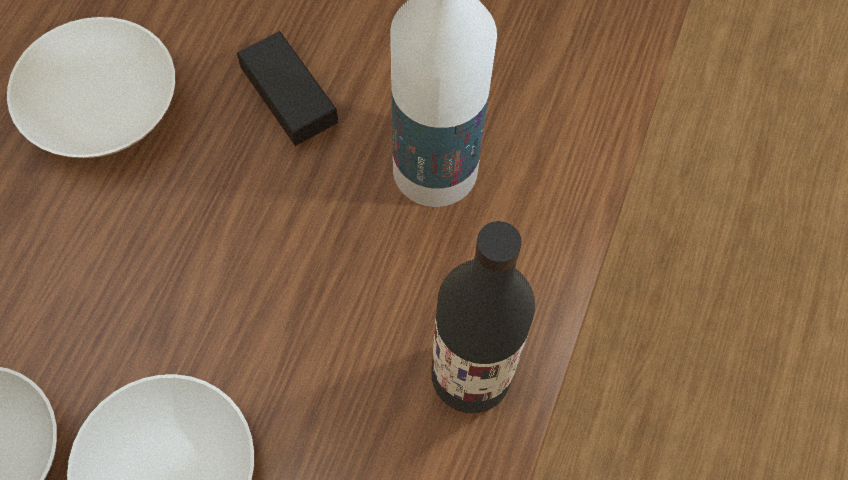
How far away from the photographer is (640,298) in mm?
1847

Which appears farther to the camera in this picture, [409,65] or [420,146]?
[420,146]

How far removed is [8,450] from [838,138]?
1.673m

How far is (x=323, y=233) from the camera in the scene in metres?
1.003

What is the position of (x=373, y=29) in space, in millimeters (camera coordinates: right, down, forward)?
(-56, -233, 1108)

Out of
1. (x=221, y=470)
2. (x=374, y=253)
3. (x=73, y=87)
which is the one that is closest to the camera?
(x=221, y=470)

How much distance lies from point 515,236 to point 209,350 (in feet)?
1.305

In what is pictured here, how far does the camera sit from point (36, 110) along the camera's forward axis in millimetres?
1037

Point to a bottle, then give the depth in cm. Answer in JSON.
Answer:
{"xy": [482, 323], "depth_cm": 74.2}

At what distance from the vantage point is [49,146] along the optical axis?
3.294ft

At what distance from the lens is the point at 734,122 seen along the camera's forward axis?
79.11 inches

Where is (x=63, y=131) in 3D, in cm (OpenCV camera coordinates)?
(-37.4, -11.3, 103.9)

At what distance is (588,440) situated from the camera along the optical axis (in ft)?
5.691

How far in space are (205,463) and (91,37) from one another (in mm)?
475

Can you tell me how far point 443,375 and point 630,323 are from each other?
102.5cm

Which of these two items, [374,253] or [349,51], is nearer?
[374,253]

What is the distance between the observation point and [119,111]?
41.46 inches

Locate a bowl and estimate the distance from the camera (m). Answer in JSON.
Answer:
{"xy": [91, 87], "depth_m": 1.065}

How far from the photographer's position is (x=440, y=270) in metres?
0.989
